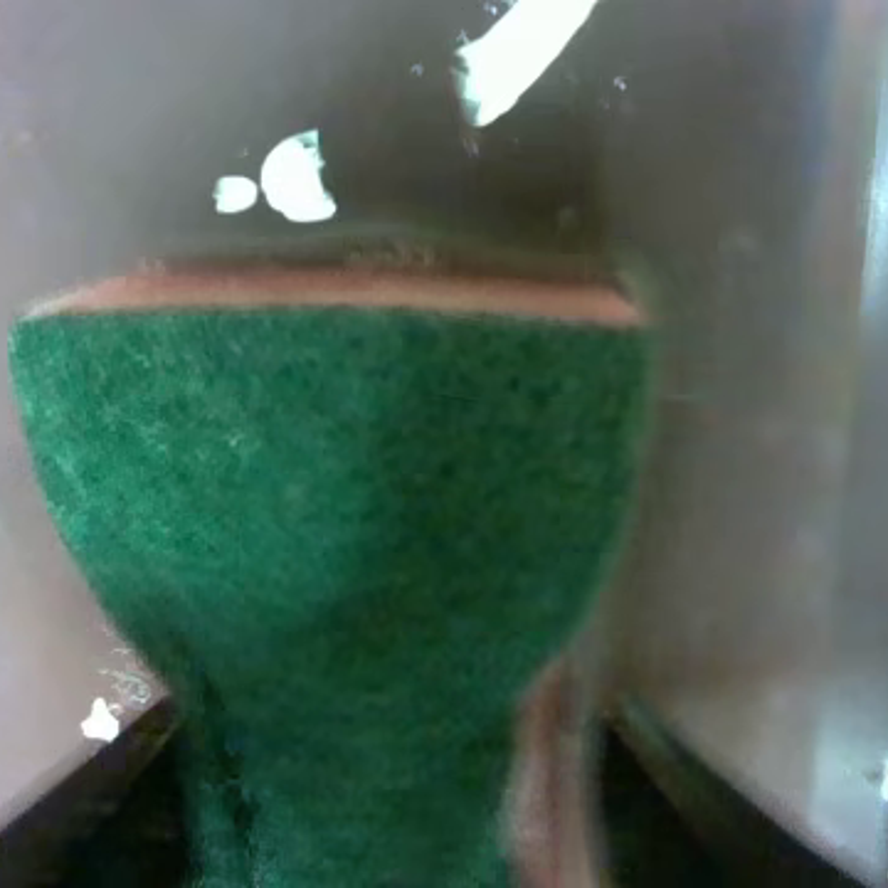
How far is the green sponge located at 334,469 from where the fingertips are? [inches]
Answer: 1.7
